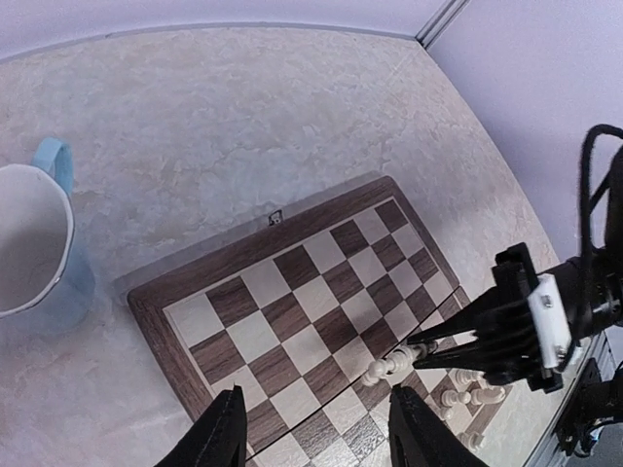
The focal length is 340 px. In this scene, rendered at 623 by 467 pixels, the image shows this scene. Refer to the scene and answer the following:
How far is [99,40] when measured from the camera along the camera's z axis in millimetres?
312

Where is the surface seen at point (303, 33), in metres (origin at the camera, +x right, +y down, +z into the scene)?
(-0.014, -0.306, 0.464)

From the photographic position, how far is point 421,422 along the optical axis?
7.2cm

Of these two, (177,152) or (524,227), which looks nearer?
(177,152)

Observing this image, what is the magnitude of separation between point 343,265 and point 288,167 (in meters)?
0.119

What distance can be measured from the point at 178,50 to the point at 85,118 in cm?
14.9

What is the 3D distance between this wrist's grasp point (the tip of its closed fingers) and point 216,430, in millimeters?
34

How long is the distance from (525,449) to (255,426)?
0.368m

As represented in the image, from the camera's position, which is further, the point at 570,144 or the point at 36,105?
the point at 570,144

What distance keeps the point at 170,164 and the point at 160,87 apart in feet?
0.345

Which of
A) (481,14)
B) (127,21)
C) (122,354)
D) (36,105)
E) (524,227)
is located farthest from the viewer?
(481,14)

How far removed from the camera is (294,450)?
21.5cm

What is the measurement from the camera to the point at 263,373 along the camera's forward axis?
0.232 meters

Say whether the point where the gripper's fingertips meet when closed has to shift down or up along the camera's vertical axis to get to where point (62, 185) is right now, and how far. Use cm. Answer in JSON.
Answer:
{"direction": "up", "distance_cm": 8.4}

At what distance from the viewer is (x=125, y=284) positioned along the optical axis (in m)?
0.238

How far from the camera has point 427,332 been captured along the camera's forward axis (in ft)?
0.761

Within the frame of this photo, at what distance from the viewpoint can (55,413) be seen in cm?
17.6

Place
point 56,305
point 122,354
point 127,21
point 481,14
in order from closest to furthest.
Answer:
1. point 56,305
2. point 122,354
3. point 127,21
4. point 481,14

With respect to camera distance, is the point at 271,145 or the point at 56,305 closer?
the point at 56,305

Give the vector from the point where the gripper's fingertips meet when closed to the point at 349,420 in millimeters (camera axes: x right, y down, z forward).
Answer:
(28, 95, 147)

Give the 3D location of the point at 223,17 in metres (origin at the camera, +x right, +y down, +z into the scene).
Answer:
(-0.132, -0.321, 0.429)

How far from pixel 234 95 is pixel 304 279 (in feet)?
0.735

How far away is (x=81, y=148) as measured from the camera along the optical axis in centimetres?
26.2

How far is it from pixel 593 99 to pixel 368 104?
1.422 ft

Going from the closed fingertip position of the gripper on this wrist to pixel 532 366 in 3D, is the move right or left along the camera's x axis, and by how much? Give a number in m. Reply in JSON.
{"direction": "right", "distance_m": 0.103}

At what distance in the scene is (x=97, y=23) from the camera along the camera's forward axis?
323 millimetres

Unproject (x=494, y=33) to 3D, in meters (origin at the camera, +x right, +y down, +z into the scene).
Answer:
(0.372, -0.410, 0.551)
